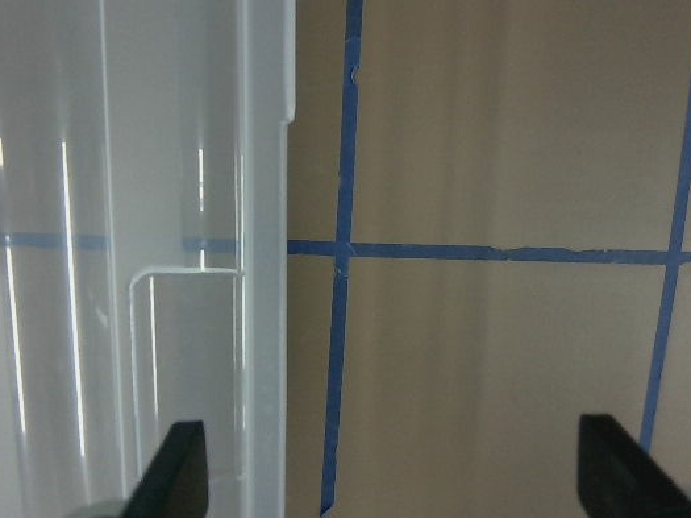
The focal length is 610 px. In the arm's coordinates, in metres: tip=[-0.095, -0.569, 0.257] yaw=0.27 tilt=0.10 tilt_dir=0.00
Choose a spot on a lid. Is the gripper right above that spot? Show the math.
Lid: pixel (91, 157)
Spot straight below the gripper: (324, 244)
Error right in the image: about -0.146 m
Error up in the image: about 0.063 m
Image right, in the arm's axes = (cos(yaw), sin(yaw)) = (cos(0.27), sin(0.27)) = (0.964, 0.267)
Image up, in the arm's axes = (-sin(yaw), cos(yaw)) = (-0.267, 0.964)
Move = error right * image right + error up * image up = -0.146 * (0.964, 0.267) + 0.063 * (-0.267, 0.964) = (-0.158, 0.022) m
New position = tip + move = (-0.095, -0.569) + (-0.158, 0.022) = (-0.253, -0.547) m
Distance to move = sqrt((-0.158)^2 + 0.022^2) = 0.160 m
Lined up (within 0.02 m)? 0.160 >= 0.02, so no
